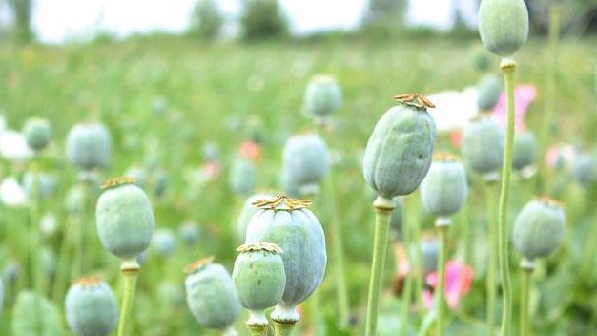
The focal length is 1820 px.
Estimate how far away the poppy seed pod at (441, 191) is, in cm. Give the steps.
Endpoints: (443, 159), (443, 217)
Actual size: about 3.6 cm
Apparent size = 217 - 159 = 58 px
Distance from the camera = focal length * actual size / apparent size = 1820 * 3.6 / 58 = 113.0 cm
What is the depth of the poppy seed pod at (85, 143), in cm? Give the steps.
Endpoints: (88, 122), (88, 170)
Actual size: about 3.6 cm
Apparent size = 170 - 122 = 48 px
Distance from the camera = focal length * actual size / apparent size = 1820 * 3.6 / 48 = 136.5 cm
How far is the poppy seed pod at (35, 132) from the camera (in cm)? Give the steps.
Endpoints: (37, 117), (37, 151)
Actual size: about 2.7 cm
Apparent size = 151 - 117 = 34 px
Distance from the camera = focal length * actual size / apparent size = 1820 * 2.7 / 34 = 144.5 cm
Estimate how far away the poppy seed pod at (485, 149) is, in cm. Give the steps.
Endpoints: (483, 116), (483, 174)
Actual size: about 3.8 cm
Apparent size = 174 - 116 = 58 px
Distance from the camera = focal length * actual size / apparent size = 1820 * 3.8 / 58 = 119.2 cm
